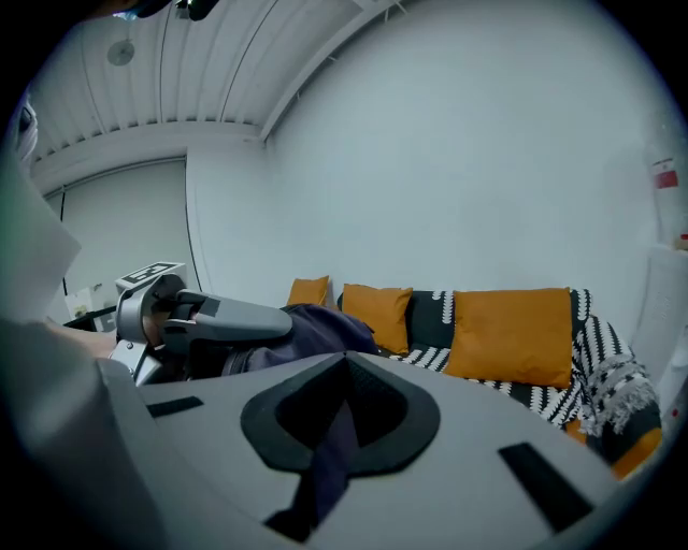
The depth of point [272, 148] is one hundred eighty centimetres.
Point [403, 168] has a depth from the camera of eighty-three centimetres.
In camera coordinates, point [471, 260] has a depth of seventy centimetres.
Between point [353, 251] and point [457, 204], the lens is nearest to point [457, 204].
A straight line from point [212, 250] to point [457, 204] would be two hundred twelve centimetres long.
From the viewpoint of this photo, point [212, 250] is one hundred forty-four centimetres away.
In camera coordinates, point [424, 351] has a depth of eighty centimetres.
